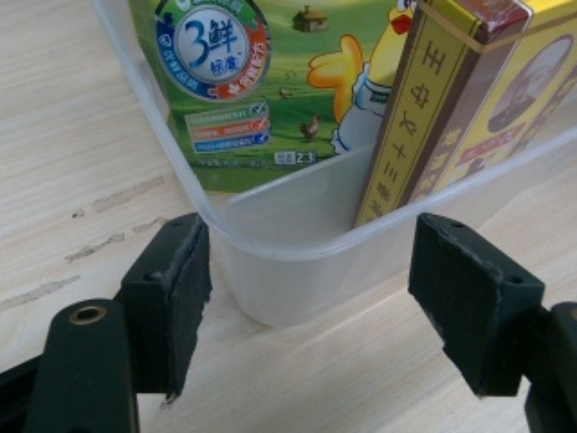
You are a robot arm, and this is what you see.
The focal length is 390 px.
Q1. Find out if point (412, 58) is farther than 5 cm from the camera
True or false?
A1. True

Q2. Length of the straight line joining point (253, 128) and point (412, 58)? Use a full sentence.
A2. Between point (253, 128) and point (412, 58), the distance is 7.8 cm.

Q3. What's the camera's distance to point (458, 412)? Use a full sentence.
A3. The estimated depth of point (458, 412) from the camera is 16.1 cm.

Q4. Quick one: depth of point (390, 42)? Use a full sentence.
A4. Along the camera's viewing axis, point (390, 42) is 14.5 cm out.

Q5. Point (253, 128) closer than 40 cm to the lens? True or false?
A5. True

